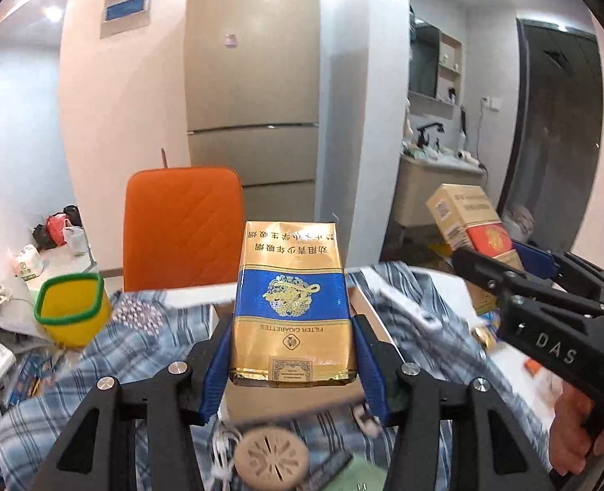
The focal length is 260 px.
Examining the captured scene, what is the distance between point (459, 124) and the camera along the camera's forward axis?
1635mm

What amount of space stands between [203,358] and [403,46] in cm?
139.5

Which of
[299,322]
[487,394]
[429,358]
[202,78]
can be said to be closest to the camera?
[487,394]

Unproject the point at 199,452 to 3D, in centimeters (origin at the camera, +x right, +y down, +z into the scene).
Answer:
(-11.3, 23.3, 19.9)

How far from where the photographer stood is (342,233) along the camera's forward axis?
1.477 m

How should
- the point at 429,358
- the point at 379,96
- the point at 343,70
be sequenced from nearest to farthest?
the point at 429,358, the point at 379,96, the point at 343,70

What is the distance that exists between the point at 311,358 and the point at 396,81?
4.260 feet

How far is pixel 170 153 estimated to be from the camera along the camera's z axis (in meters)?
1.265

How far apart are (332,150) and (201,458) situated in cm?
151.0

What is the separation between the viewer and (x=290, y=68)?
2.622 ft

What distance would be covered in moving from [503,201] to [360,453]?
2017 mm

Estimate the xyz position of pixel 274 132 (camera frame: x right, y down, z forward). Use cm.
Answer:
(-10.3, -43.8, 91.7)

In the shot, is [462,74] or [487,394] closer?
[487,394]

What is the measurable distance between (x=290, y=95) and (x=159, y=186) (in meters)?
0.605

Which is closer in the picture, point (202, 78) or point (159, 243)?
point (159, 243)

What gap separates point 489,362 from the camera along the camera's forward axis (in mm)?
306

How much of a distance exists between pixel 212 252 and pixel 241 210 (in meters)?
0.128

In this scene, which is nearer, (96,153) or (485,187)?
(96,153)

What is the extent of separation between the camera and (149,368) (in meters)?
0.270

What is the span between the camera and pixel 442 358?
1.054ft

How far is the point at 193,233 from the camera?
591mm

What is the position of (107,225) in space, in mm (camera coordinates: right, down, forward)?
(-1284, -141, 1338)

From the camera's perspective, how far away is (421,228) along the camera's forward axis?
2059 mm
